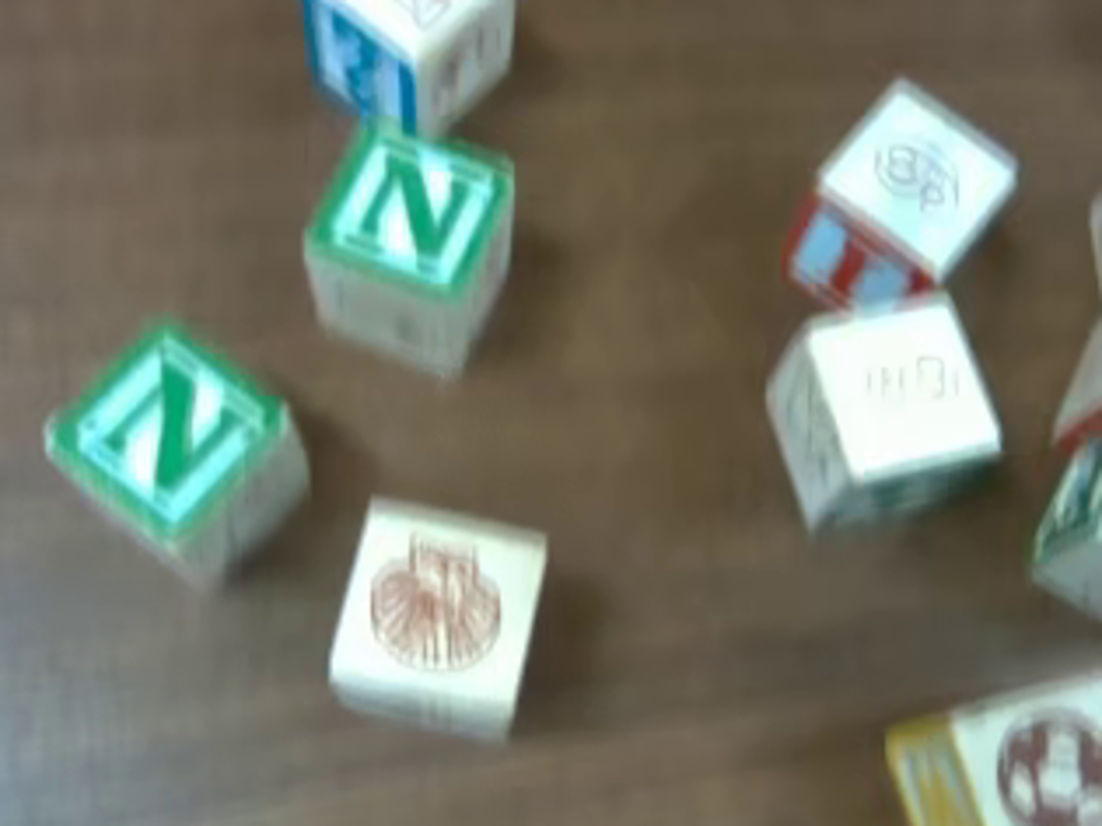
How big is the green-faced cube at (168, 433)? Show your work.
Actual size ≈ 3.9 cm
Opposite edges: (109, 373), (269, 534)
Size in pixels = √((269 − 109)² + (534 − 373)²) = 227 px
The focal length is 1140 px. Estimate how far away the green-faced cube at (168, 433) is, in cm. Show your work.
Distance from the camera = focal length × actual size / size in pixels = 1140 × 3.9 / 227 = 19.6 cm
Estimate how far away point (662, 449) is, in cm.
22.7
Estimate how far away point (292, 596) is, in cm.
21.2
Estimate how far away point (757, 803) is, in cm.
21.1
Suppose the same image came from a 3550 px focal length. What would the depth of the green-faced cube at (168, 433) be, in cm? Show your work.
Distance from the camera = focal length × actual size / size in pixels = 3550 × 3.9 / 227 = 61.0 cm
